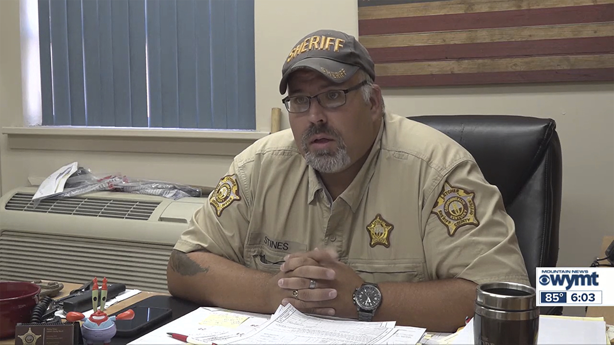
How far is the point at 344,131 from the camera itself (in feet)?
4.89

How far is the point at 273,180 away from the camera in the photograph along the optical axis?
1.60 metres

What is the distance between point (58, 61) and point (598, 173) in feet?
8.54

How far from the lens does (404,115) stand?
246 cm

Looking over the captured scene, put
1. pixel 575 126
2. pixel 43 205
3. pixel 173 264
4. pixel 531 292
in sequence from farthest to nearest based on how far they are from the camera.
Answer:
pixel 43 205
pixel 575 126
pixel 173 264
pixel 531 292

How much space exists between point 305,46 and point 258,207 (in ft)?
1.46

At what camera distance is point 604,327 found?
1.02 m

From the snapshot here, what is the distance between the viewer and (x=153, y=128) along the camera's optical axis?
286 centimetres

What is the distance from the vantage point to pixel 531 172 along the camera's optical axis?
1543 mm

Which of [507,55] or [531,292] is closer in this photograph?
[531,292]

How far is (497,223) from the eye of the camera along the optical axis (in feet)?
4.47

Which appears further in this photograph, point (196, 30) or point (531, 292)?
point (196, 30)

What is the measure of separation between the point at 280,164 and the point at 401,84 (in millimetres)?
993

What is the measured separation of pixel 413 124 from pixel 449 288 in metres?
0.51

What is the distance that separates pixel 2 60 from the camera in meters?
3.07

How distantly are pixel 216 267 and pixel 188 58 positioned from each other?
5.23 ft

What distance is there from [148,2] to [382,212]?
1.89 metres

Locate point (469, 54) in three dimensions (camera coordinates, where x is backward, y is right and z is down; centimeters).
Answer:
(-231, 64, -47)

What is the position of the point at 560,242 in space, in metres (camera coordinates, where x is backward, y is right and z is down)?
(-2.27, 0.98, 0.27)

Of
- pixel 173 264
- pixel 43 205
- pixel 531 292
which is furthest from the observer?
pixel 43 205

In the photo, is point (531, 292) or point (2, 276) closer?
point (531, 292)

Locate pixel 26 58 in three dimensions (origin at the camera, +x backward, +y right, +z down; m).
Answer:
(-3.06, -1.47, -0.60)

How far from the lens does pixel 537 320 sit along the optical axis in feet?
2.87
